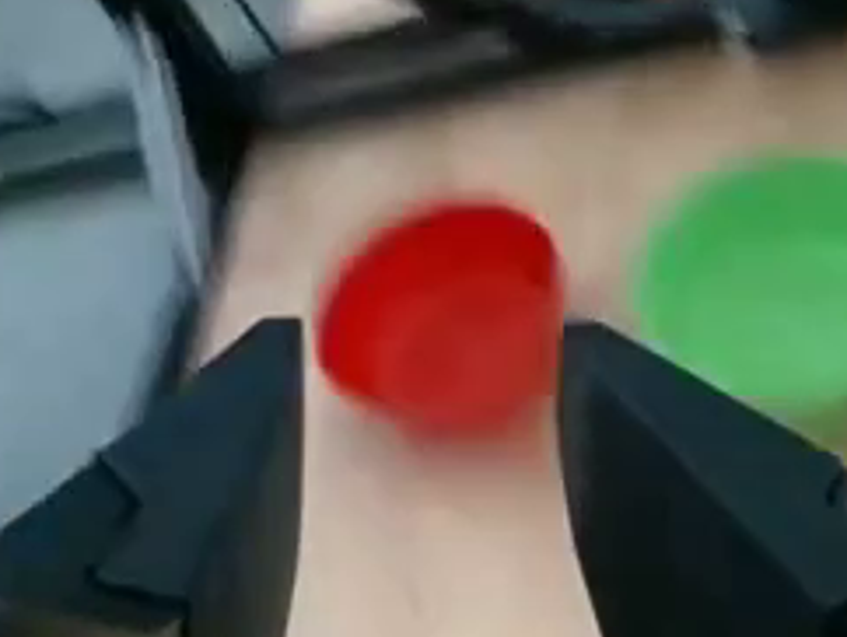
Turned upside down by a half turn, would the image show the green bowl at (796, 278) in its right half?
no
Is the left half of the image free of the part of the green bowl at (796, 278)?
yes
